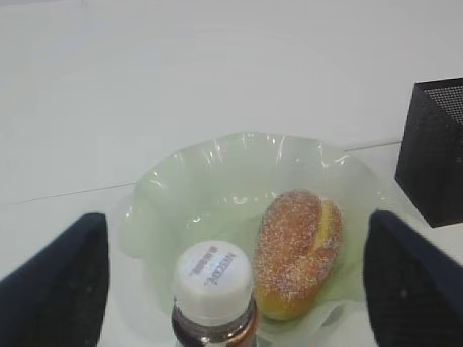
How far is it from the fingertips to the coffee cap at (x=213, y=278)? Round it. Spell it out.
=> Eight centimetres
